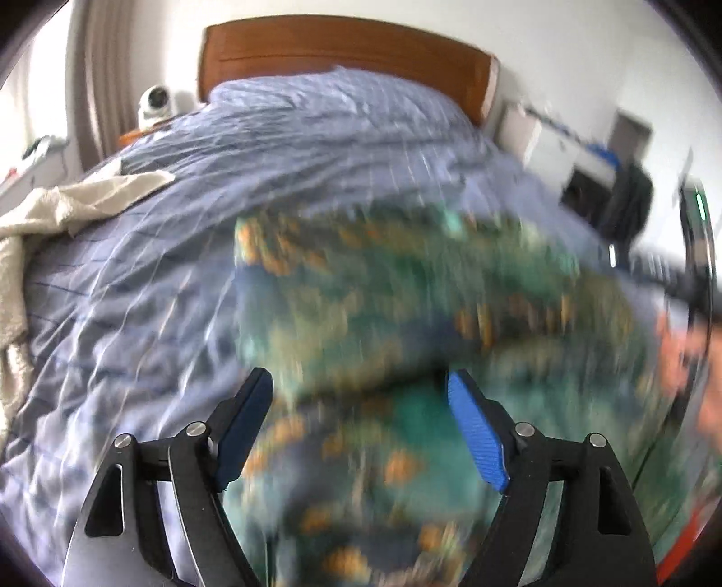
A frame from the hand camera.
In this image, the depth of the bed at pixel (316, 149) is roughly 58.8 cm.
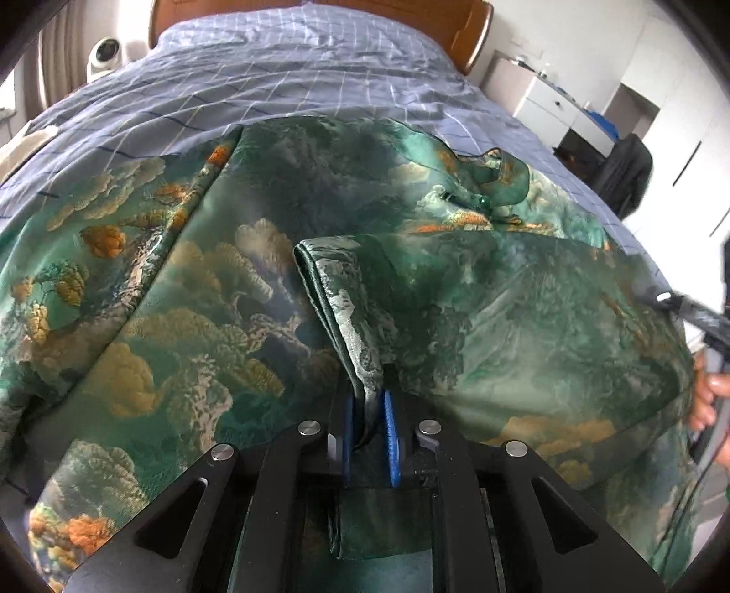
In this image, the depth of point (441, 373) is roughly 11.2 cm.
